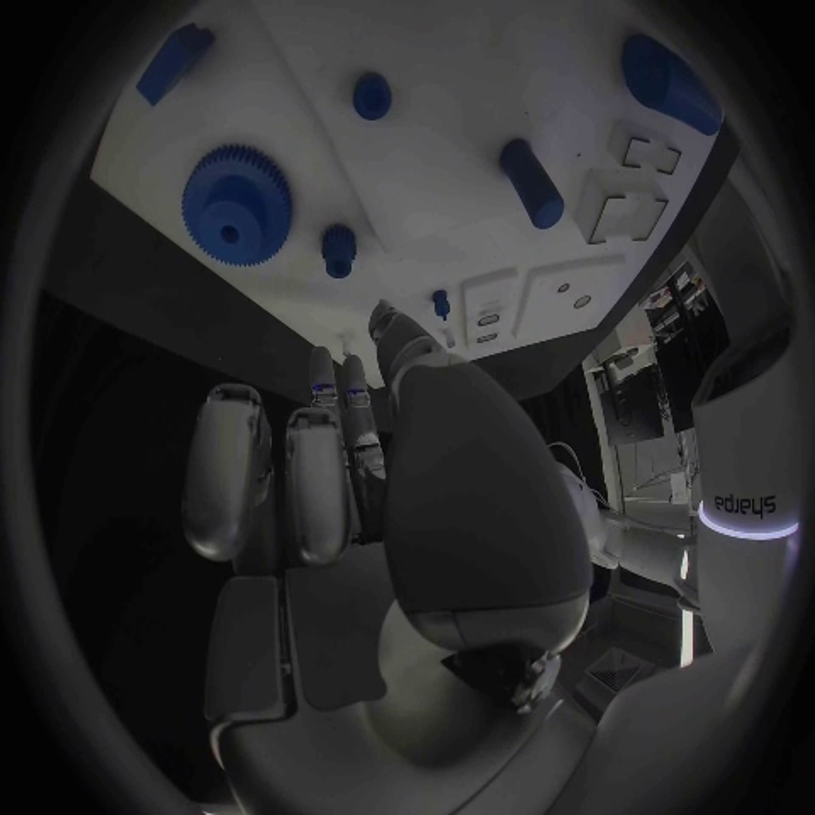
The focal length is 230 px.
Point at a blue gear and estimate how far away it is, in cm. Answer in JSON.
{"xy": [338, 241], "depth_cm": 11.9}
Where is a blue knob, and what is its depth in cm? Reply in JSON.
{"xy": [533, 185], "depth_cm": 6.9}
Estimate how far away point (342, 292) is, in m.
0.17
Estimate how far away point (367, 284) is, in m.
0.17
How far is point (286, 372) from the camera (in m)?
0.28
